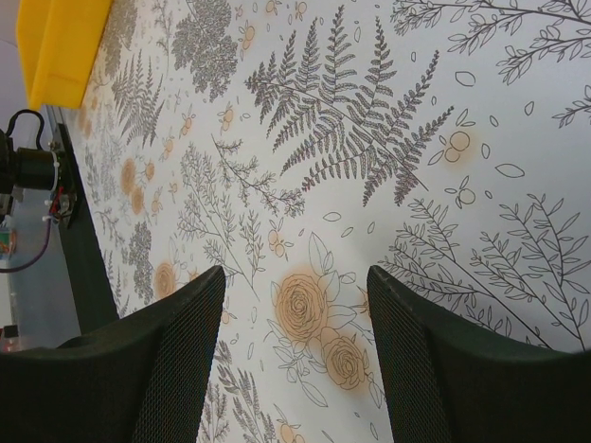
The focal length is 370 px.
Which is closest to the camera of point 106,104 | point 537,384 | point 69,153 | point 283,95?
point 537,384

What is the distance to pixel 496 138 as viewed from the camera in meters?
0.148

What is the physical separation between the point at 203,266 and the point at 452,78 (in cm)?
21.8

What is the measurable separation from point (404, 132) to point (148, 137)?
0.291 meters

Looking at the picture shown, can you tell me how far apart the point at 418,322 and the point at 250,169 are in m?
0.190

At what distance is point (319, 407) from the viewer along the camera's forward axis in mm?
204

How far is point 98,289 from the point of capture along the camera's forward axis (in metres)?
0.460

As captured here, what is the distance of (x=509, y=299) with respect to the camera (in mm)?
141

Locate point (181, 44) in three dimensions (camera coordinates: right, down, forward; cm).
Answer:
(-10.5, -16.2, 34.2)

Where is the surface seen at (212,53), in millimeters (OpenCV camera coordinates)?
(-67, -136, 303)

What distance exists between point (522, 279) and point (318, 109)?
0.451 ft

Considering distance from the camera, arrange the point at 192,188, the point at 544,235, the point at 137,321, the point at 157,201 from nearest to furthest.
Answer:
the point at 137,321 < the point at 544,235 < the point at 192,188 < the point at 157,201

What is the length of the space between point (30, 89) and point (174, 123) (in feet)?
1.179

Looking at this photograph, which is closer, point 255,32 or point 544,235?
point 544,235

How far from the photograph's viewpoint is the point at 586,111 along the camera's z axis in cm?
12.8

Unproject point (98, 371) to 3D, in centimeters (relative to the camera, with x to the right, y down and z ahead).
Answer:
(-3.1, 2.3, 5.7)

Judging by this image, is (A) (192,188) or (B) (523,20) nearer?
(B) (523,20)

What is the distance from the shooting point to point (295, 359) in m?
0.219

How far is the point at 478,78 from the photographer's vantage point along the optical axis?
0.154m

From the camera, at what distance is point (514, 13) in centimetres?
14.6

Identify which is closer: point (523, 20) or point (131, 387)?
point (131, 387)

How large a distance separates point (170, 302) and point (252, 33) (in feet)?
0.739

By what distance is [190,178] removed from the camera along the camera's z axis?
31.5cm
